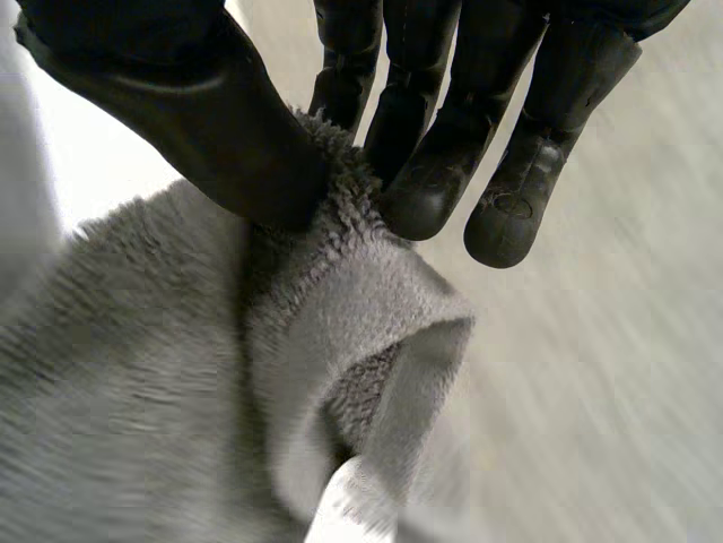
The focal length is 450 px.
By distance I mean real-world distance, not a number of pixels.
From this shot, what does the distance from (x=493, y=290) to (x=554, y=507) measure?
0.914ft

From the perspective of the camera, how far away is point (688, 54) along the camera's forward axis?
1.718 ft

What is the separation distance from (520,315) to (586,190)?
17.7 centimetres

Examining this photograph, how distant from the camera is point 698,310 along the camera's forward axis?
20.10 inches

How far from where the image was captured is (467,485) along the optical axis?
0.581 m

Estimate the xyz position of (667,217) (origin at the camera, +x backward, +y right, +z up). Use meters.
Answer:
(-0.524, 0.368, 0.059)

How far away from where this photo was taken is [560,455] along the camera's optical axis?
1.801 ft

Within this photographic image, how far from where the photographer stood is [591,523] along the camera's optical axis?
534 millimetres

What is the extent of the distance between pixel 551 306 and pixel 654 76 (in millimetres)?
306

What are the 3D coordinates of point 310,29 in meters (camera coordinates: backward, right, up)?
(-0.686, -0.074, 0.368)

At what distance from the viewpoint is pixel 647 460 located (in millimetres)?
520

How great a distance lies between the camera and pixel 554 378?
556mm

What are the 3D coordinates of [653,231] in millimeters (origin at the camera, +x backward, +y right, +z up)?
(-528, 355, 44)

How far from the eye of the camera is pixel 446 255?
23.81 inches

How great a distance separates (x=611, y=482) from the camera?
20.86 inches

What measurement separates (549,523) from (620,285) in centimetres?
30.7

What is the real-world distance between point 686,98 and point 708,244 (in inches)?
6.92

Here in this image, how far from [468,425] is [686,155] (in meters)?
0.424
